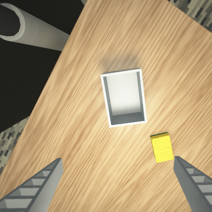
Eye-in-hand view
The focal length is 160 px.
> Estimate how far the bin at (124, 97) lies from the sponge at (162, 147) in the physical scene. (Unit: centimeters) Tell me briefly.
19.5 cm
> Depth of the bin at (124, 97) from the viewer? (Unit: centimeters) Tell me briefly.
About 47.3 cm.
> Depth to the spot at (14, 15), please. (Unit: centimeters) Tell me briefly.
The camera is 40.5 cm from the spot at (14, 15).
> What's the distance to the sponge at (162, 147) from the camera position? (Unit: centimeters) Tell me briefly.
Roughly 48.0 cm from the viewpoint.
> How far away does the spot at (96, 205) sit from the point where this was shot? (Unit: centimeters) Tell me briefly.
Somewhere near 59.4 cm.
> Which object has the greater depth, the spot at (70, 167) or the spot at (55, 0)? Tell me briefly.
The more distant is the spot at (55, 0).
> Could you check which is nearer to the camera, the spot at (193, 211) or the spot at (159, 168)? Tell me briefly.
Going with the spot at (193, 211).
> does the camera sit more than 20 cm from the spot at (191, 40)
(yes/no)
yes
